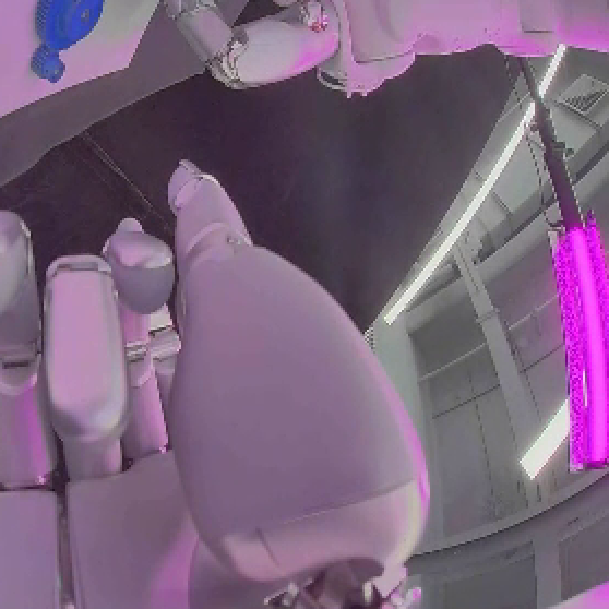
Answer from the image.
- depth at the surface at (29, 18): 0.089 m.
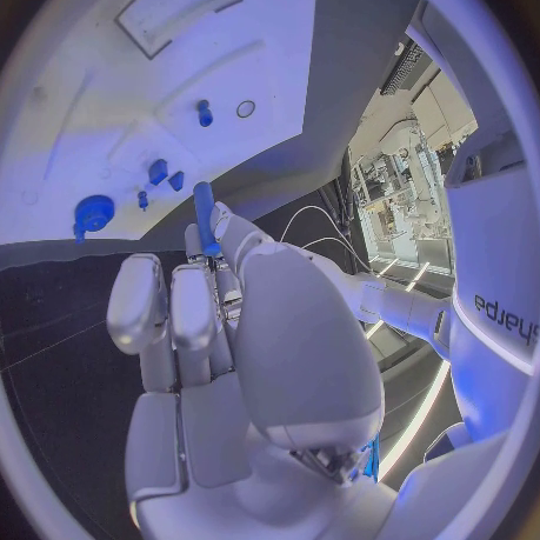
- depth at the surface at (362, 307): 0.369 m.
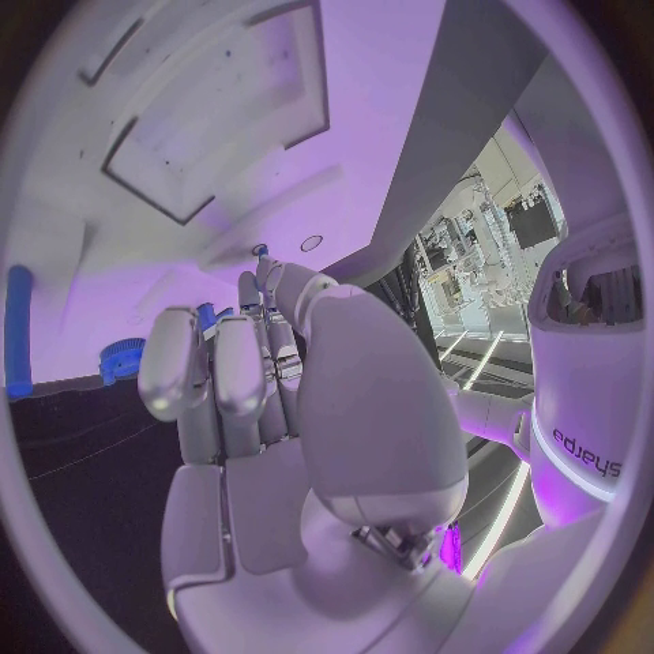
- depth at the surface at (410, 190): 0.163 m.
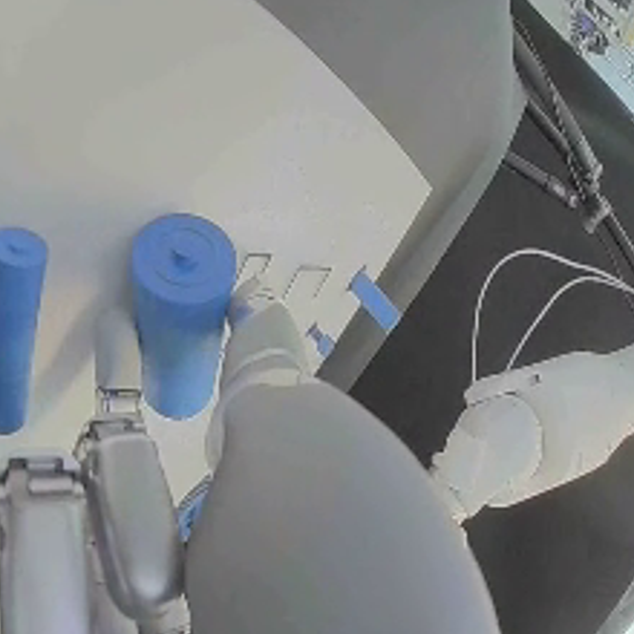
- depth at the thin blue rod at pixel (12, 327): 0.072 m.
